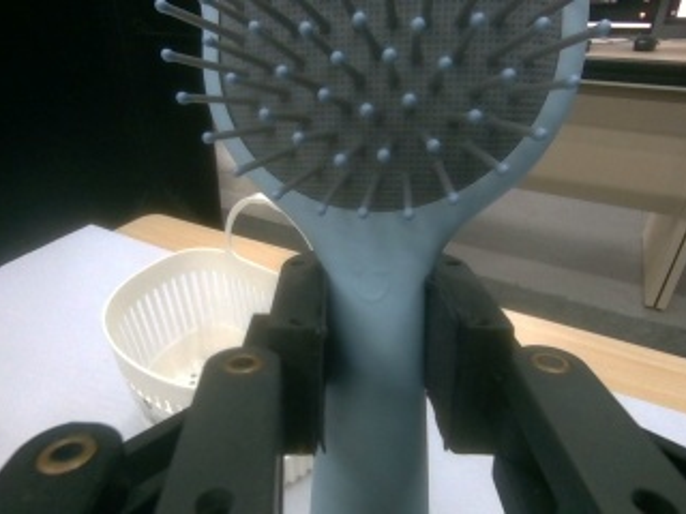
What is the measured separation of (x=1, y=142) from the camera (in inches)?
37.65

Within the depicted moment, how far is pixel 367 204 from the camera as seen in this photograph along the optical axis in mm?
83

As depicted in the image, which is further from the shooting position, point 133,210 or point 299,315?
point 133,210

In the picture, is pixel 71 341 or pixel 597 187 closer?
pixel 71 341

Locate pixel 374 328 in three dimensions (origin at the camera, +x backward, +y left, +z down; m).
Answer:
(-0.089, -0.006, 0.014)

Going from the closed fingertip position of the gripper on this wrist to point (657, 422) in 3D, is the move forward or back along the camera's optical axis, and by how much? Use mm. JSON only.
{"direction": "forward", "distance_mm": 230}

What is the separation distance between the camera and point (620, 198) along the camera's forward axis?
1495 millimetres

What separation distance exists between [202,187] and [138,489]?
5.128ft

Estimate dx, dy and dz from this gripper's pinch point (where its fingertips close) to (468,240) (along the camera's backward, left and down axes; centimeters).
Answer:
(-191.3, -53.3, -7.6)

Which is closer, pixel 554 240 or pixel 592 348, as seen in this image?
pixel 592 348

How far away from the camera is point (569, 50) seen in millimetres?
77

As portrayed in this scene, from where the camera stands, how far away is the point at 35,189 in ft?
3.42

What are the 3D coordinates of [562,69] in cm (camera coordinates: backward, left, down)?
(-7.8, -3.7, -3.1)

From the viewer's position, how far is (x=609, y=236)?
206.0 cm

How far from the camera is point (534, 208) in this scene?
7.559ft

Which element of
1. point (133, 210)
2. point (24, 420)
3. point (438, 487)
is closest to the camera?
point (438, 487)

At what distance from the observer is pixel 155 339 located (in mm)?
345

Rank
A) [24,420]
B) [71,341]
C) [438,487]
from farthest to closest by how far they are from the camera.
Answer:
[71,341] → [24,420] → [438,487]

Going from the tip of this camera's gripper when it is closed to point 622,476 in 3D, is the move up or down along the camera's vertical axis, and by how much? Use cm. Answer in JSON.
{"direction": "down", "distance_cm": 1.7}

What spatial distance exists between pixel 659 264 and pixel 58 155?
5.977 feet

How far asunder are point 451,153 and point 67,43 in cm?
122.8

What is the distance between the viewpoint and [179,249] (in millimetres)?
595

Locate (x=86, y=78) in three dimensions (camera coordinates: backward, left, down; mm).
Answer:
(-1081, 608, -425)

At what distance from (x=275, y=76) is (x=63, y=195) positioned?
1230 mm

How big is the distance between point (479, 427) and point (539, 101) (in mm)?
56

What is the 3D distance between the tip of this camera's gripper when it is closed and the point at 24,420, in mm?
354

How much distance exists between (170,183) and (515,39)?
1457 mm
